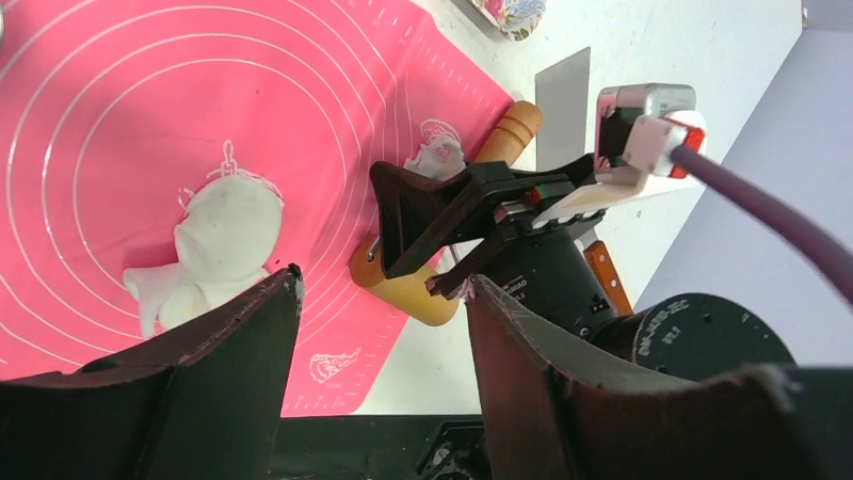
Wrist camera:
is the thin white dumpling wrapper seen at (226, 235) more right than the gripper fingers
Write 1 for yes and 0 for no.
0
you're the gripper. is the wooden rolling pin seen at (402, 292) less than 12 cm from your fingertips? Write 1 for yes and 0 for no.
0
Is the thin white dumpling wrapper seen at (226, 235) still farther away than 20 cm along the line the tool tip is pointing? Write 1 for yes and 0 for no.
0
